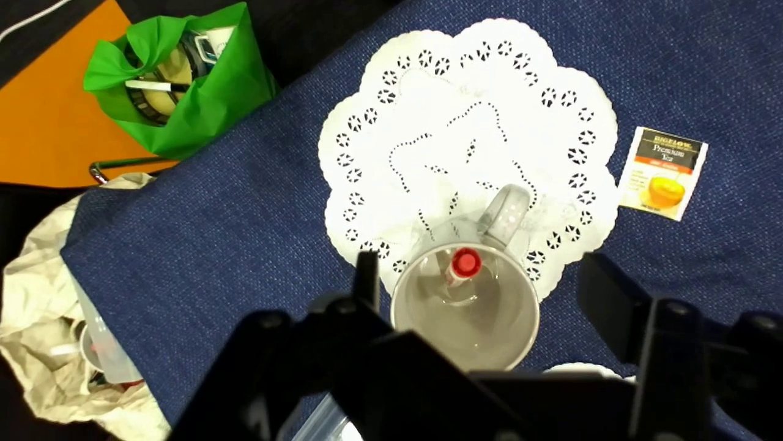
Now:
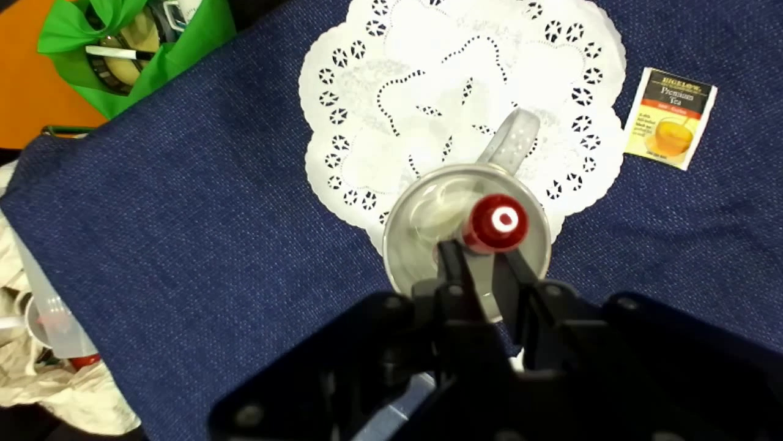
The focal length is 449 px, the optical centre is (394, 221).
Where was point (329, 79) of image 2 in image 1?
[345, 143]
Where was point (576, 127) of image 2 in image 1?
[573, 184]
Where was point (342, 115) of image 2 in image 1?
[358, 174]
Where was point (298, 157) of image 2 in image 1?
[318, 211]
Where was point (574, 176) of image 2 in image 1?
[572, 228]
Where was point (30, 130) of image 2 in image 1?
[76, 156]
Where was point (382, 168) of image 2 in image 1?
[394, 221]
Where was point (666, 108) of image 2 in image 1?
[658, 164]
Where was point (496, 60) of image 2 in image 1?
[497, 123]
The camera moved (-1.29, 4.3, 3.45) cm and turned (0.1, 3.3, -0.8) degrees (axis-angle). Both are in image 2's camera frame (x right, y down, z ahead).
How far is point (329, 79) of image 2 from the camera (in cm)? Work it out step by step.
Match in image 1: (345, 143)
Lens distortion: small
Without the rotation = (345, 143) rotated by (-0.1, -3.3, 0.8) degrees = (320, 142)
Disparity in y = 142 - 79 = 63 px
Pixels from centre = 142 - 221 = -79 px
Depth = (focal length * move down - pixels from centre * move ahead) / disparity = (449 * 4.3 - (-79) * 3.45) / 63 = (1930.7 - (-272.55)) / 63 = 2203.25 / 63 = 35.0 cm
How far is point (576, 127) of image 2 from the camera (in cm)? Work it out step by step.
Match in image 1: (573, 184)
Lens distortion: small
Without the rotation = (573, 184) rotated by (-0.1, -3.3, 0.8) degrees = (544, 188)
Disparity in y = 188 - 127 = 61 px
Pixels from centre = 188 - 221 = -33 px
Depth = (focal length * move down - pixels from centre * move ahead) / disparity = (449 * 4.3 - (-33) * 3.45) / 61 = (1930.7 - (-113.85)) / 61 = 2044.55 / 61 = 33.5 cm
